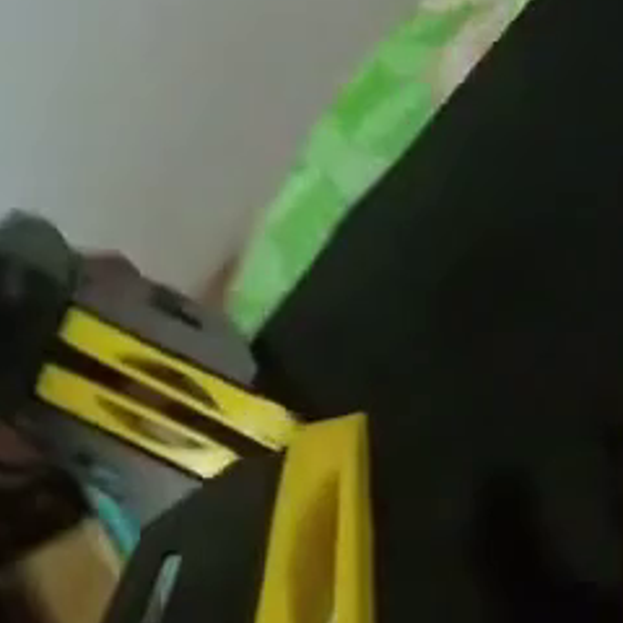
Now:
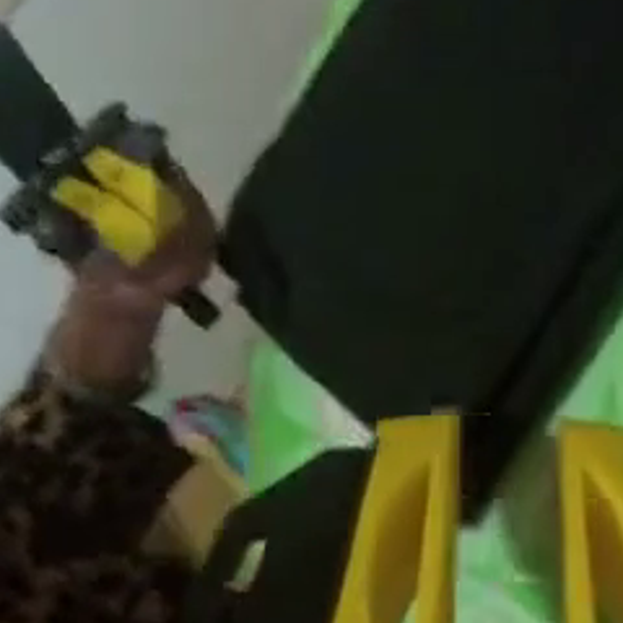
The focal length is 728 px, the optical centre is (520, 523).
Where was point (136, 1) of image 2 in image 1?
out of view
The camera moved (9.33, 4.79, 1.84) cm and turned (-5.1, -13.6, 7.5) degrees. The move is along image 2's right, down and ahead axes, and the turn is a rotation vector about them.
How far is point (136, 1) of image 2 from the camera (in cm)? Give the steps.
Same point in image 1: out of view, so can't triangulate
Depth by eye ≈ 133.8 cm
